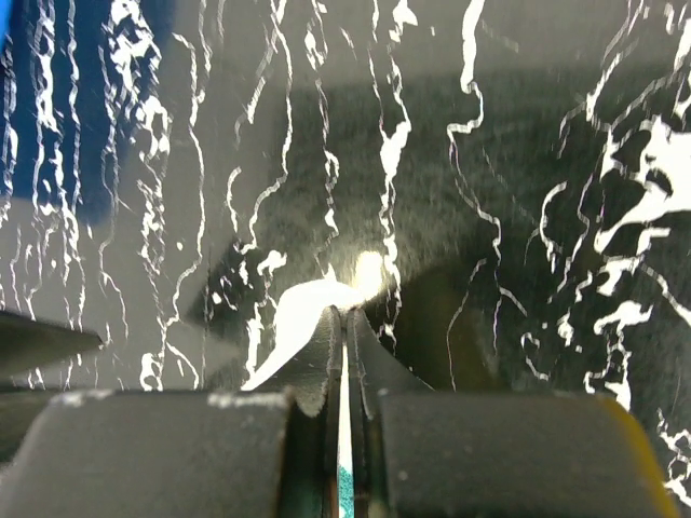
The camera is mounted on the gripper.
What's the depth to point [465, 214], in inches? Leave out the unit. 8.4
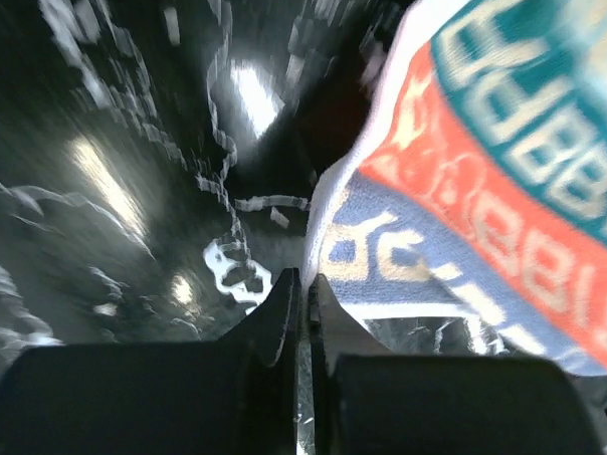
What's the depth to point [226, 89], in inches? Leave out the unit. 6.2
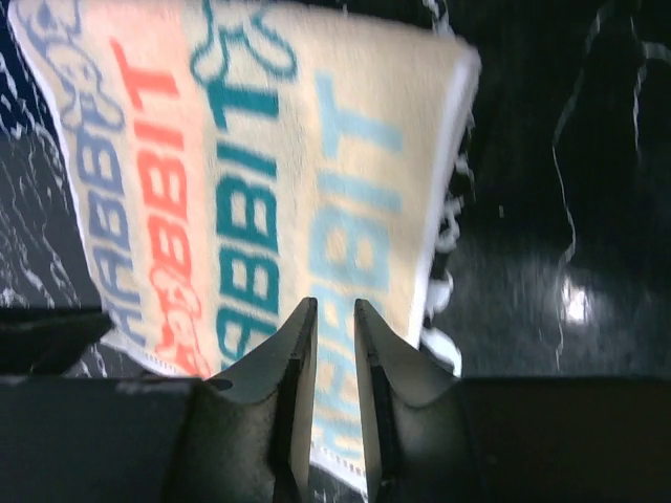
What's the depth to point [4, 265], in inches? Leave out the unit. 16.1
